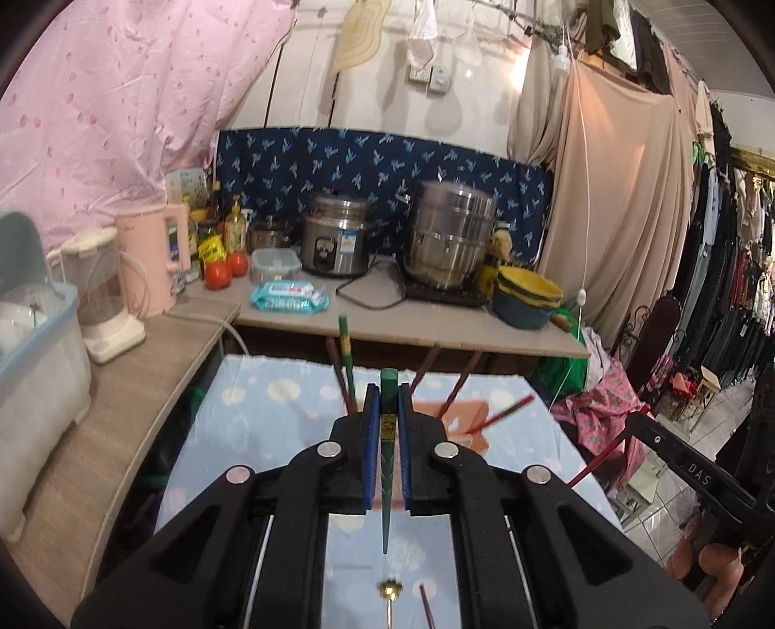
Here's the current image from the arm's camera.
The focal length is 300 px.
1. In which direction, left or right, would the pink kettle travel across the frame if it were taken away from the middle?
Left
2. Cropping steadily from the right border, which object starts losing pixels first: the pink kettle or the rice cooker?
The rice cooker
3. Under the rule 'ignore the rice cooker unless it is the farther of it and the pink kettle from the lens', is the rice cooker ignored?
No
